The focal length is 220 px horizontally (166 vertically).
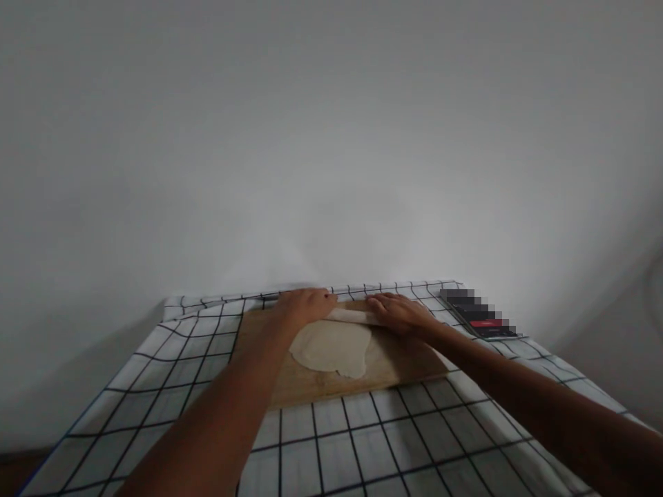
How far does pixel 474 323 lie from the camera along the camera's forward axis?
40.4 centimetres

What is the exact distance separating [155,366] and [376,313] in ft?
1.10

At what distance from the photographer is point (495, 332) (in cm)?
38.5

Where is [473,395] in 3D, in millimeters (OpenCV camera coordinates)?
(190, 260, 282)

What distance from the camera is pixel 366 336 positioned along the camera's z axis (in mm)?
357

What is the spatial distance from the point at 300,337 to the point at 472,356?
24.1 cm

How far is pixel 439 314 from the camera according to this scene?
1.446 feet

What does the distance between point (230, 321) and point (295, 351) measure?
0.15 meters

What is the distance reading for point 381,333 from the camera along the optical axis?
1.181 ft

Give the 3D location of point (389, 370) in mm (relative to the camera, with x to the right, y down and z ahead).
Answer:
(80, 224, 296)

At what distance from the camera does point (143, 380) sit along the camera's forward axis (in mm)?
292

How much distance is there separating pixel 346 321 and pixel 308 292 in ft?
0.30

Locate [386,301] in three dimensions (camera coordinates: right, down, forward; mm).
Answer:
(100, 127, 392)

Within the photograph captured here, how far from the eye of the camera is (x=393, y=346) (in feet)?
1.12

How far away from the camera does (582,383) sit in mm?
290

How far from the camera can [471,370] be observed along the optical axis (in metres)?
0.26
